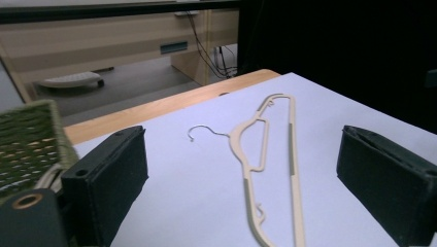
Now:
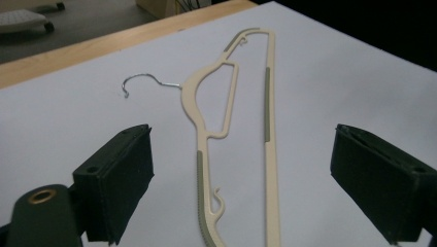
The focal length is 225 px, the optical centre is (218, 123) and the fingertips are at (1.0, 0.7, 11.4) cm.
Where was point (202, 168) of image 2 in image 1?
[248, 189]
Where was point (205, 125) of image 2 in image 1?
[248, 161]
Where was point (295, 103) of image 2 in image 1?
[312, 150]
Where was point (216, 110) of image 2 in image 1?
[255, 152]
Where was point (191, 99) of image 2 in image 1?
[236, 143]
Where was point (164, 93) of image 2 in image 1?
[217, 139]
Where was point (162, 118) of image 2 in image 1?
[217, 157]
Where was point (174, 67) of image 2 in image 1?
[222, 121]
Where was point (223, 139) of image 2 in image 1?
[261, 172]
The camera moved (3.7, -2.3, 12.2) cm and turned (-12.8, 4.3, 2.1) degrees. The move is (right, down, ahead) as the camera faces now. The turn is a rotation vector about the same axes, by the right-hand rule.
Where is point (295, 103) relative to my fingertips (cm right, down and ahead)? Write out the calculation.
Same point in image 1: (312, 150)
Lens distortion: small
With the camera's turn undone = (312, 150) rotated by (12.8, -4.3, -2.1) degrees = (293, 96)
Parallax in y = 96 - 103 = -7 px, too small to triangulate
Estimated depth ≈ 30.7 cm
Right of the camera = (x - centre x) × depth / focal length = (295 - 218) × 30.7 / 225 = 10.5 cm
Down from the camera = (y - centre y) × depth / focal length = (103 - 123) × 30.7 / 225 = -2.7 cm
From the fingertips = (right, down, depth) - fingertips = (10.5, -2.7, 30.7) - (1.0, 0.7, 11.4) = (9.5, -3.4, 19.3) cm
Between the fingers? no
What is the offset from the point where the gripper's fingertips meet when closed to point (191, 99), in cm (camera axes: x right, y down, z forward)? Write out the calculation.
Same point in image 1: (236, 143)
Lens distortion: small
With the camera's turn undone = (236, 143) rotated by (12.8, -4.3, -2.1) degrees = (219, 92)
Parallax in x = 219 - 191 = 28 px
Pixels from centre = 219 - 218 = 1 px
Depth = (focal length × move right - pixels from centre × move ahead) / parallax = (225 × 3.7 - 1 × 12.2) / 28 = (832.5 - 12.2) / 28 = 820.3 / 28 = 29.3 cm
Right of the camera = (x - centre x) × depth / focal length = (191 - 218) × 29.3 / 225 = -3.5 cm
Down from the camera = (y - centre y) × depth / focal length = (99 - 123) × 29.3 / 225 = -3.1 cm
From the fingertips = (right, down, depth) - fingertips = (-3.5, -3.1, 29.3) - (1.0, 0.7, 11.4) = (-4.5, -3.8, 17.9) cm
Between the fingers? no
